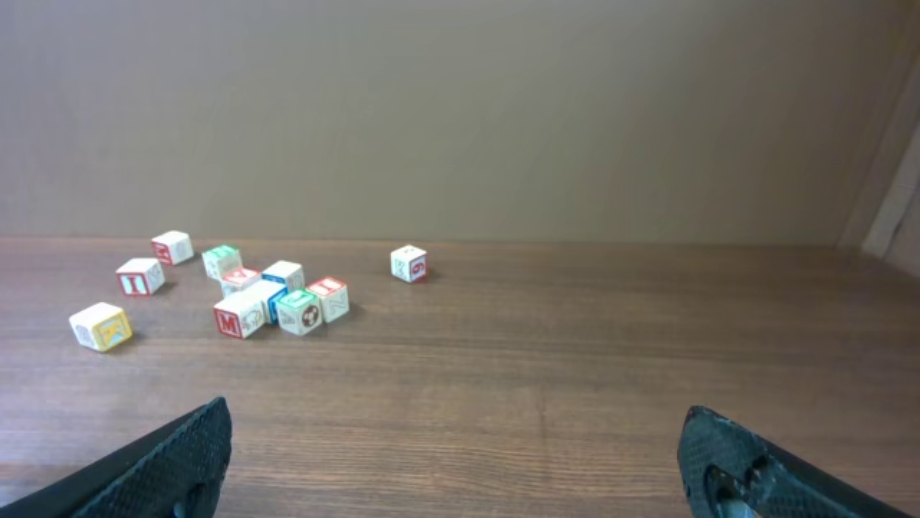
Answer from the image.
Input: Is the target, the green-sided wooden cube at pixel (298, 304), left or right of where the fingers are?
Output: left
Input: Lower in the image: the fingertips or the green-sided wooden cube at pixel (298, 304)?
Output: the fingertips
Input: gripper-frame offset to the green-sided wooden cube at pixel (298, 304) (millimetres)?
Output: left by 147 mm, down by 146 mm, forward by 300 mm
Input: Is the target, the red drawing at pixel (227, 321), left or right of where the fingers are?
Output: left
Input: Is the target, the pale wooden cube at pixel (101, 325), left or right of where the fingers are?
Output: left
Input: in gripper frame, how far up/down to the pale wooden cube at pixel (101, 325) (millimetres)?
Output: down by 153 mm
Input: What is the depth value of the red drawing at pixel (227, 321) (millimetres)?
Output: 428 mm
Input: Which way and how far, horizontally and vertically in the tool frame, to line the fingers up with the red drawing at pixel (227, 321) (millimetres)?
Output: left by 212 mm, down by 160 mm
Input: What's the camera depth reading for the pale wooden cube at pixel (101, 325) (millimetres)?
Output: 407 mm
